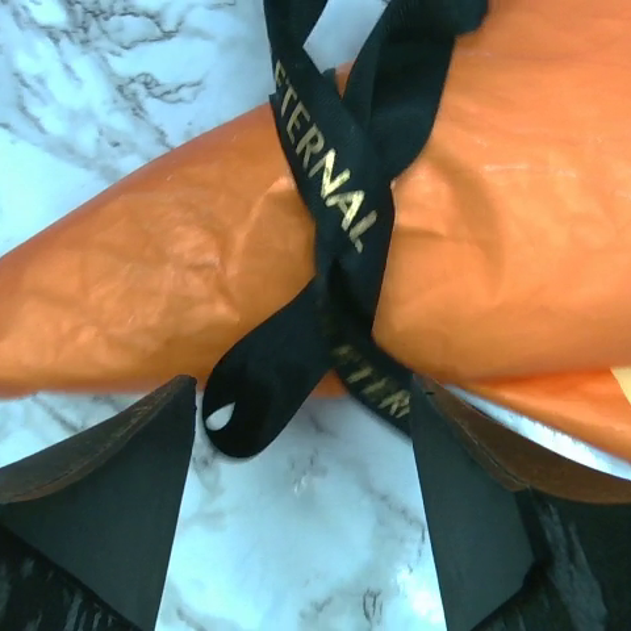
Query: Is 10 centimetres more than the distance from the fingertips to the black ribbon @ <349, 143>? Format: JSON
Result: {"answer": true}
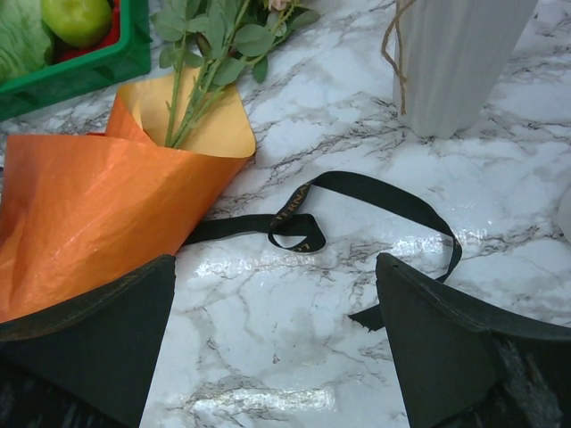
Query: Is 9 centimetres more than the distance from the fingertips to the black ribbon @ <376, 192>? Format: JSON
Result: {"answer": false}
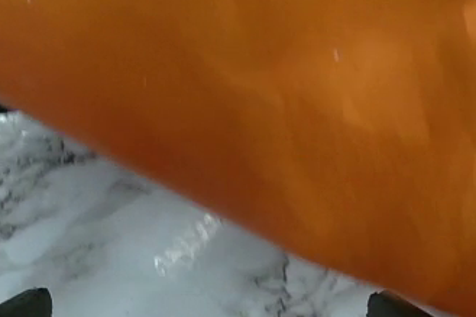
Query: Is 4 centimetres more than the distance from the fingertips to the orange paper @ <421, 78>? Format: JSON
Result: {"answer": false}
